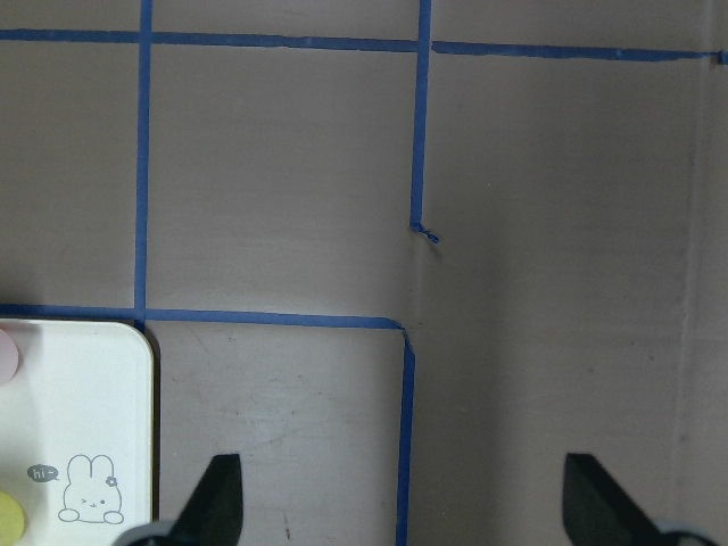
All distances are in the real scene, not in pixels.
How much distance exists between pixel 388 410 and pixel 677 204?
30.9cm

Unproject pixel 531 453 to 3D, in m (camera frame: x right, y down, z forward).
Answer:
(0.147, 0.158, 0.469)

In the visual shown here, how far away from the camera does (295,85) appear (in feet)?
1.496

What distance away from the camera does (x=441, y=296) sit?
1.521 feet

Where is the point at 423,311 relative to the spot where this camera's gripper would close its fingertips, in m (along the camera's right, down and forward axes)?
(0.038, -0.026, 0.304)

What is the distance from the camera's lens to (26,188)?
0.464 meters

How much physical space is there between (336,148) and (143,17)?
20.1 centimetres

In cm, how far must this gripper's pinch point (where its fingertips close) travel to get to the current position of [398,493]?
34.1

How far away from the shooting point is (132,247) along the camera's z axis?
18.31 inches

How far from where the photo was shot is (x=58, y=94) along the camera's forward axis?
0.459 meters

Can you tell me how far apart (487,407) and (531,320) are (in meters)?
0.087

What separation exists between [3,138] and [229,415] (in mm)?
315

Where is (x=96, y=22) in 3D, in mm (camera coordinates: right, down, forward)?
(-235, -219, 455)

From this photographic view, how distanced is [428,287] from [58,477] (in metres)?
0.374

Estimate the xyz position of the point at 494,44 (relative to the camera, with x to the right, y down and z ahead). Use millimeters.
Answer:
(109, -198, 452)

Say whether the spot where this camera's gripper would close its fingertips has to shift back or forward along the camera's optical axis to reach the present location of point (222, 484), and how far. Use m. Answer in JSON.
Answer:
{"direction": "back", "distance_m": 0.033}

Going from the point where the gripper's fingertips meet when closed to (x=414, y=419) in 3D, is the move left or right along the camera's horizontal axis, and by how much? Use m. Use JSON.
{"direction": "right", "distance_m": 0.030}

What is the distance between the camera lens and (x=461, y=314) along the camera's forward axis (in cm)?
46.4

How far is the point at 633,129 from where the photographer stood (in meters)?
0.454

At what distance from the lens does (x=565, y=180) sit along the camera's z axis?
1.500ft

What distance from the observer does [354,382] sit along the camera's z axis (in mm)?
468

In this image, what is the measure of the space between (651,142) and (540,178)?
9.9cm
